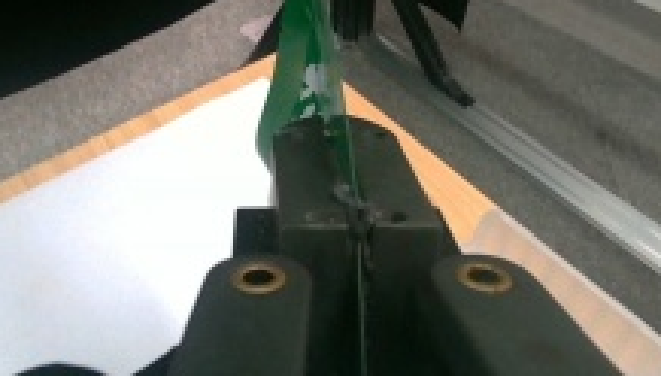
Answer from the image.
Question: Quick one: pixel [101, 325] nearer the lens than pixel [632, 113]? Write 1 for yes and 0 for no.
Answer: 1

Question: Quick one: pixel [610, 286] nearer the lens than pixel [495, 37]? Write 1 for yes and 0 for no.
Answer: 1

Question: Quick one: pixel [465, 265] nearer the lens than pixel [371, 71]? Write 1 for yes and 0 for no.
Answer: 1

Question: how far away is pixel [453, 43] from the camera in this shot
In metres, please. Leave out the unit.
Answer: 1.73

Question: What distance is there between pixel [465, 265] and pixel [632, 113]? In metres, please. Leave out the unit.
Answer: 1.64

